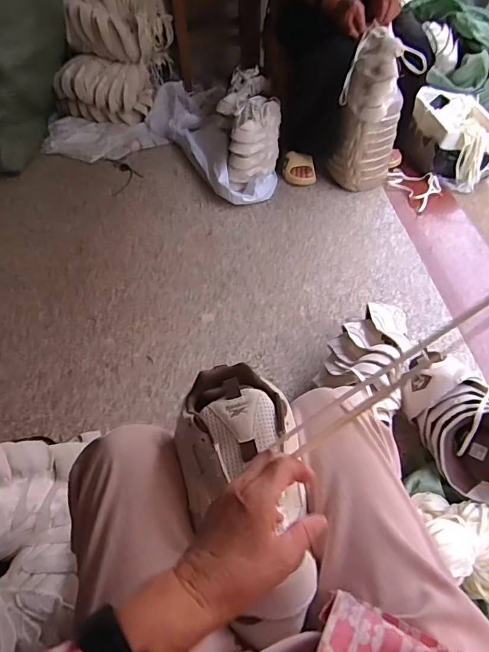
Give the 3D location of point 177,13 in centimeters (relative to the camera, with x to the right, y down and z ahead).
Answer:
(-25.1, -117.4, 167.0)

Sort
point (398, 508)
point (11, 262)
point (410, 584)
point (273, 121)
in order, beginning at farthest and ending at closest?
point (273, 121) > point (11, 262) > point (398, 508) > point (410, 584)

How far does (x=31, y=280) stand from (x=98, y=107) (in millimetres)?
786

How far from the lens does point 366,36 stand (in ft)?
3.92

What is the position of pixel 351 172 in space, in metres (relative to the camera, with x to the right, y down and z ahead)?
(0.349, -0.500, 1.437)

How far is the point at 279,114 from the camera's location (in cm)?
143.1

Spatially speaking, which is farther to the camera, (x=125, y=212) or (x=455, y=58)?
(x=455, y=58)

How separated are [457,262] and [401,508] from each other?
103.1 centimetres

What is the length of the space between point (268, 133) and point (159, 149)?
0.46m

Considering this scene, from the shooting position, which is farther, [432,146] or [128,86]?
[128,86]

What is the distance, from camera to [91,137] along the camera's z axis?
166.1 centimetres

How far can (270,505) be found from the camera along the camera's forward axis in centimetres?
32.6

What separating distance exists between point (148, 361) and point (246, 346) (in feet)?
0.78

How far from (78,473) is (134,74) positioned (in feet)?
5.17

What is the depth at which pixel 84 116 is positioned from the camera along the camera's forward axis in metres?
1.69

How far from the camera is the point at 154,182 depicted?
1.53m

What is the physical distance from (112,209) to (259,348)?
0.71m

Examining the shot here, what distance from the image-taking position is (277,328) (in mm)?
1103

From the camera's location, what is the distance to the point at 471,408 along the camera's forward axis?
31.27 inches

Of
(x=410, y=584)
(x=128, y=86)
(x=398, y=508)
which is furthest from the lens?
(x=128, y=86)

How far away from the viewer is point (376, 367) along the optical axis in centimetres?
82.5

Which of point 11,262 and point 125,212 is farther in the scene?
point 125,212

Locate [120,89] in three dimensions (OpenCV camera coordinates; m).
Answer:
(-0.455, -0.866, 1.630)
